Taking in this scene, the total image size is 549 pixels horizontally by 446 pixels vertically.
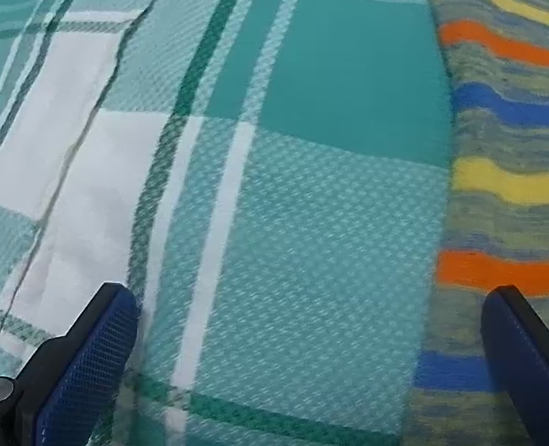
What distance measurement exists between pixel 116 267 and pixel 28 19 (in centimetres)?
14.0

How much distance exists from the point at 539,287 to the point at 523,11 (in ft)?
0.362

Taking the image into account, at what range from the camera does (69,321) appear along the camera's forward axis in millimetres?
126

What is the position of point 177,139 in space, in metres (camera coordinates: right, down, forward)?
(-0.030, -0.025, 0.143)

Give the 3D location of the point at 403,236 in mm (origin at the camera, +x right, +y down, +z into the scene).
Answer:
(34, 4, 125)

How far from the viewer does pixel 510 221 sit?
12.2 centimetres

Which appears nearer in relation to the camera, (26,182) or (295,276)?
(295,276)

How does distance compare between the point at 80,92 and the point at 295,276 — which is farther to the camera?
the point at 80,92

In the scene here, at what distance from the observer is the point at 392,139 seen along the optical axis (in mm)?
137

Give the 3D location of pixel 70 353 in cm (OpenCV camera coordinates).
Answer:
(-4.1, 2.7, 8.9)

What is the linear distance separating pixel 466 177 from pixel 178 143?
0.279ft

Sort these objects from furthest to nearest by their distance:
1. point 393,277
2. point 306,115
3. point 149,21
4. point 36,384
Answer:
point 149,21
point 306,115
point 393,277
point 36,384

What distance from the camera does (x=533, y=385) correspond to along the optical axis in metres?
0.082

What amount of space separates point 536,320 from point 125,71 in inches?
5.84

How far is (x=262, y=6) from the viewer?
166 millimetres

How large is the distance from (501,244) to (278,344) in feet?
0.211

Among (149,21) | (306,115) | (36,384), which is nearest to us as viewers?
(36,384)

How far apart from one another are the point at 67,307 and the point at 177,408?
4.3 centimetres

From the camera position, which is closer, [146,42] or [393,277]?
[393,277]

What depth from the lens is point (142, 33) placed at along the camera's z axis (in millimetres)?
166

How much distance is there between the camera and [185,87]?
15.1cm

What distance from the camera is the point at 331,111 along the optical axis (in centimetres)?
14.3

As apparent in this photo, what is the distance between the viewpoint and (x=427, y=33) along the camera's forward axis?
15.5 cm
